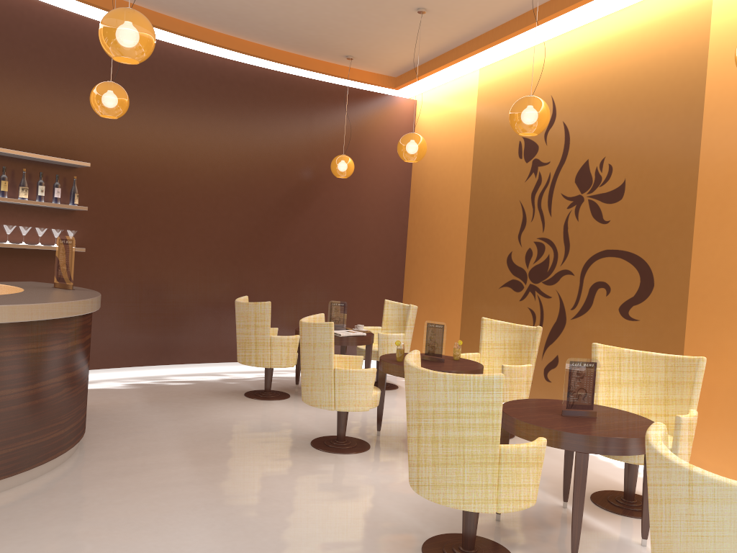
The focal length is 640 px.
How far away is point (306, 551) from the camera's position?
322 cm

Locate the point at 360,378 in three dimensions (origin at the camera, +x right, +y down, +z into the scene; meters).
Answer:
(-0.06, 0.76, 4.76)

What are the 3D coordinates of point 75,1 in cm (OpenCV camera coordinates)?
(-293, -276, 640)

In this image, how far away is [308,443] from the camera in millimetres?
5077

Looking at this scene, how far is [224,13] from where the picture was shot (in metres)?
6.78

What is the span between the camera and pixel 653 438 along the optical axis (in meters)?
1.99

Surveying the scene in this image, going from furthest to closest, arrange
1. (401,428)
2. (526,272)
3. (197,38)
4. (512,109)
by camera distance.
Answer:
(197,38) → (526,272) → (401,428) → (512,109)

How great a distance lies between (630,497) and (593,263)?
230 cm

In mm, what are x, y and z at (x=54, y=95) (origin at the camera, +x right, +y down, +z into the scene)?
(-3158, -1820, 6416)

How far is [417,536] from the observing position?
11.5 feet

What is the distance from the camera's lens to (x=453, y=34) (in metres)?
6.93

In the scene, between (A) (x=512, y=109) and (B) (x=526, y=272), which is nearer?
(A) (x=512, y=109)

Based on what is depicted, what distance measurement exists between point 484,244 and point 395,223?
190 cm

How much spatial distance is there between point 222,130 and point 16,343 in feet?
15.1

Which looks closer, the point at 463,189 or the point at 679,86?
the point at 679,86

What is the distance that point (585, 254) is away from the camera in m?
5.93

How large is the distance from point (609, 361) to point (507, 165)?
313cm

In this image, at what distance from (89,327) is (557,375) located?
419 centimetres

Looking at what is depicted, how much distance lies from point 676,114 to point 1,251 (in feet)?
20.2

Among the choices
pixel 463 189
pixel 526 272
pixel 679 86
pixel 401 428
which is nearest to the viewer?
pixel 679 86

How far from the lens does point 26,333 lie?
3.74 m

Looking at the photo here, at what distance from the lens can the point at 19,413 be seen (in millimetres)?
3739

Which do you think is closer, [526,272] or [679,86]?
[679,86]
